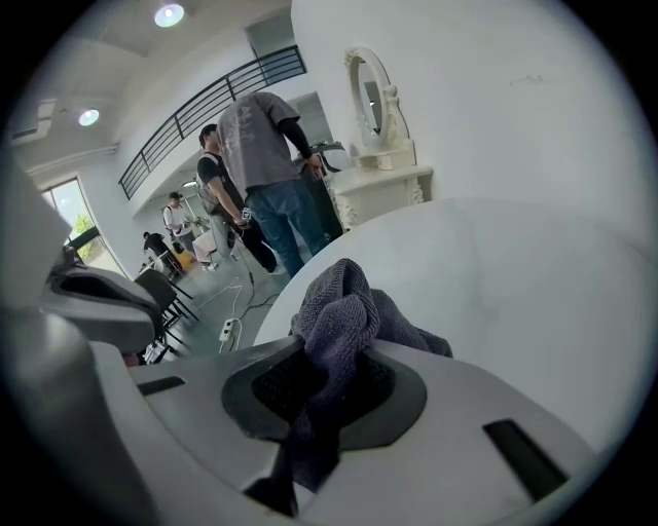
depth to pixel (389, 184): 61cm
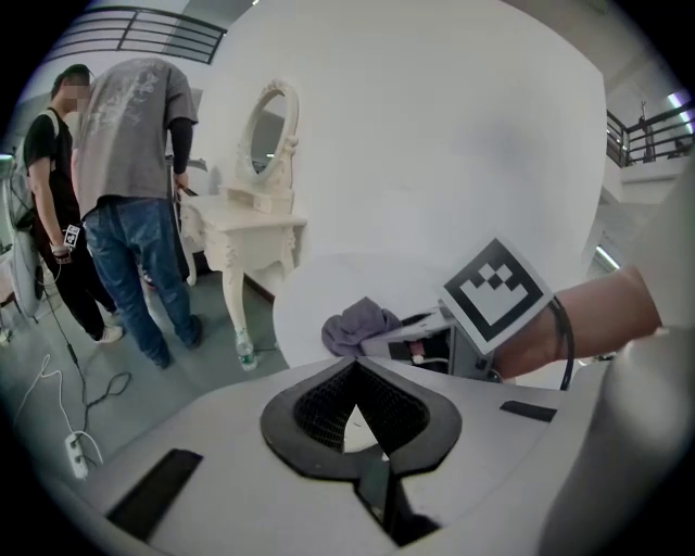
depth to the cloth seen at (355, 324): 20cm
